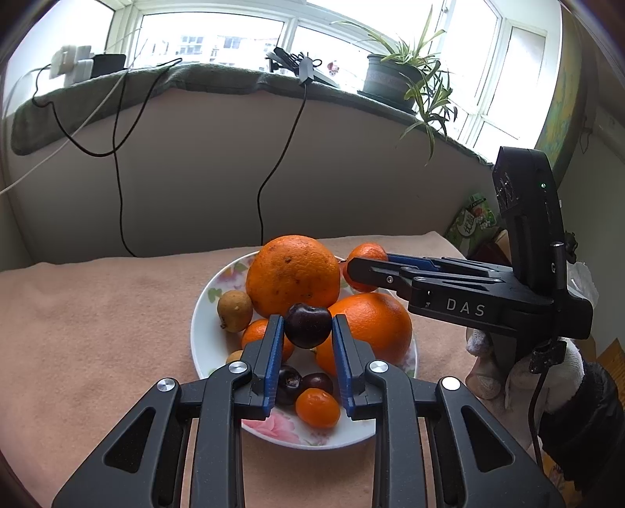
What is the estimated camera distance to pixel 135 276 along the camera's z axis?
191 millimetres

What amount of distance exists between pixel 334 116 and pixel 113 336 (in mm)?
404

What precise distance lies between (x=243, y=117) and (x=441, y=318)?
1.069 feet

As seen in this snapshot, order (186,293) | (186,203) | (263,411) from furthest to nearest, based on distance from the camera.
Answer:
(186,203), (186,293), (263,411)

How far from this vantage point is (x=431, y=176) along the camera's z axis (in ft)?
1.715

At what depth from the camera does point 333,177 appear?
0.415 meters

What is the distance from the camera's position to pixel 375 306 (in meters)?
0.153

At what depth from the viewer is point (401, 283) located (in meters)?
0.136

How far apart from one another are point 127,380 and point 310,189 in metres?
0.383

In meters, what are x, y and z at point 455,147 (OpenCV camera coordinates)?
(0.378, -0.286, 0.482)

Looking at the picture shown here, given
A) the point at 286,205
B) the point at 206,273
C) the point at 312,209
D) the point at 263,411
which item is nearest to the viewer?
the point at 263,411

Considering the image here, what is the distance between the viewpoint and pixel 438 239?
40.9 centimetres

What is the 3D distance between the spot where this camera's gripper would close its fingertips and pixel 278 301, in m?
0.039

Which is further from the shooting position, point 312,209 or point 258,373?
point 312,209

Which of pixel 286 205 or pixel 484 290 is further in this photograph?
pixel 286 205

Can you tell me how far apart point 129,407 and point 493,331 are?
8.96 inches

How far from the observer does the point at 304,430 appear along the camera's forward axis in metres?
0.119

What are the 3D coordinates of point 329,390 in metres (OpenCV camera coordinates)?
(0.014, 0.085, 0.139)

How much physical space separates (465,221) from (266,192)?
67.6cm

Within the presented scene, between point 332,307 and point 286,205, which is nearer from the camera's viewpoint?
point 332,307

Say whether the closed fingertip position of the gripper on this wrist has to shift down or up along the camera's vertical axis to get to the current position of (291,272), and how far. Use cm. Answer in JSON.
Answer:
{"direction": "up", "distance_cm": 2.6}

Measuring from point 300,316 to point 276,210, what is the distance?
0.319 m

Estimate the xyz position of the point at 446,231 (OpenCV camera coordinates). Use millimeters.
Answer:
(493, -99, 752)

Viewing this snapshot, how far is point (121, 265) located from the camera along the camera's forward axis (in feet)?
0.637

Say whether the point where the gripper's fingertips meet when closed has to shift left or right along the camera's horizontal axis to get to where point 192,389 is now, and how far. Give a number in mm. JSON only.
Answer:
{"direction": "left", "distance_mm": 40}

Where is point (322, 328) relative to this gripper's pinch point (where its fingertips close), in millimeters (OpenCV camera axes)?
(7, -1, -17)

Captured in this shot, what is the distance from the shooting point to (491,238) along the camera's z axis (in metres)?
0.658
